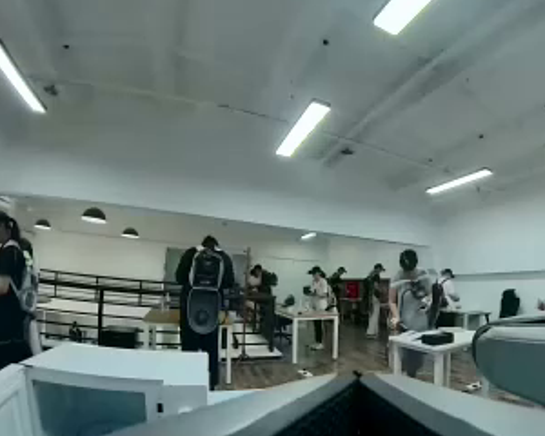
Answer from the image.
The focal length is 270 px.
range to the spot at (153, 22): 260.2 centimeters
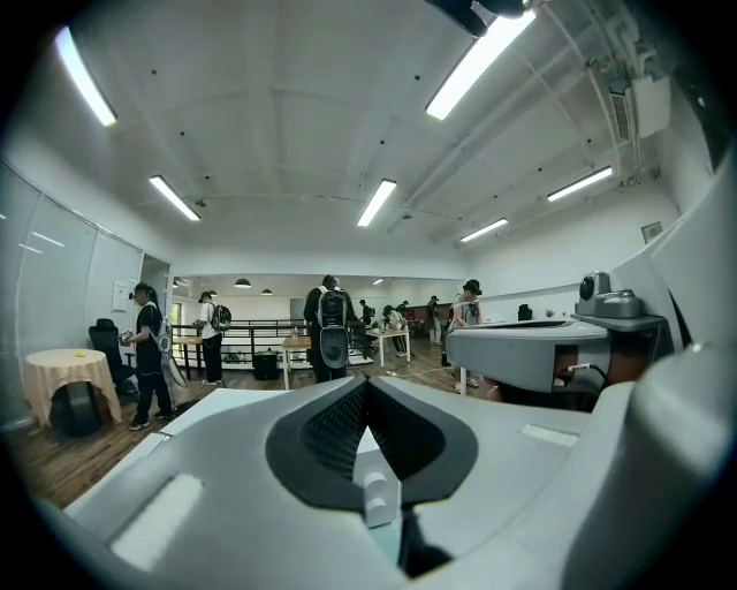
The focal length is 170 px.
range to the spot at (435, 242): 483.8 centimeters
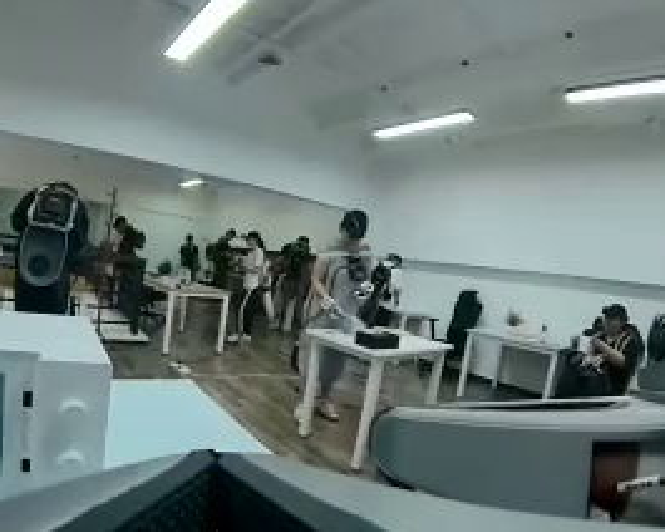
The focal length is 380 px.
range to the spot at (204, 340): 448.3 centimeters
